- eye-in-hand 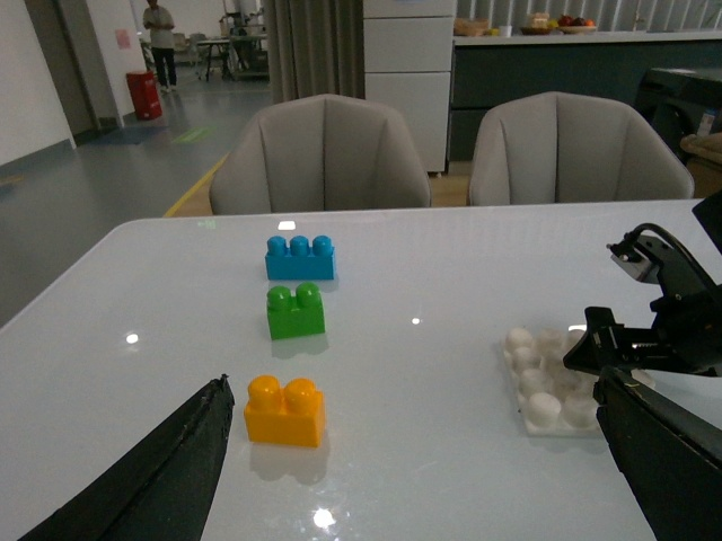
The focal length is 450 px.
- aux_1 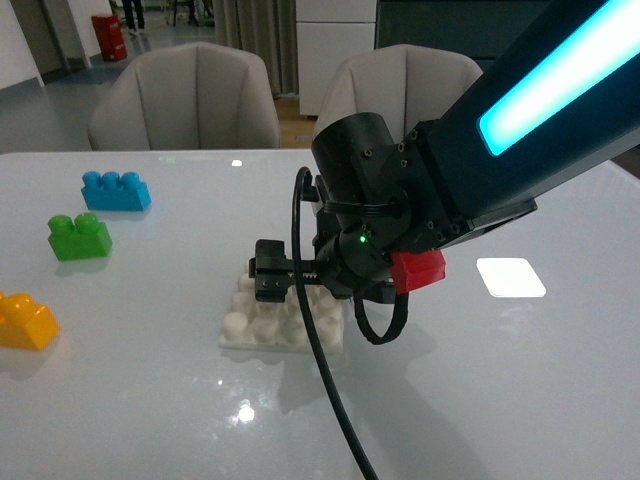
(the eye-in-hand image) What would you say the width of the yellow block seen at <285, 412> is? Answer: 0.069 metres
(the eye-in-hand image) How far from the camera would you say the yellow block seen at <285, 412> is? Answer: 0.381 metres
